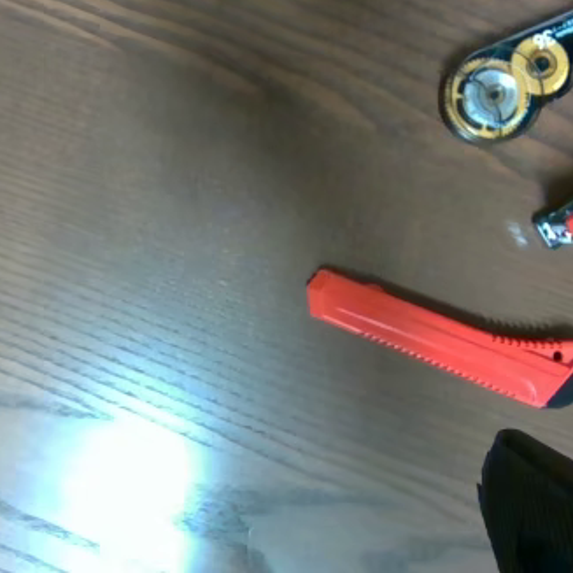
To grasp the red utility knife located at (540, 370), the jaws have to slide right.
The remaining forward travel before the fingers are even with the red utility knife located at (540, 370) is 6 in.
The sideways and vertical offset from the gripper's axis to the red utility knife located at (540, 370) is 6 in right and 4 in down.
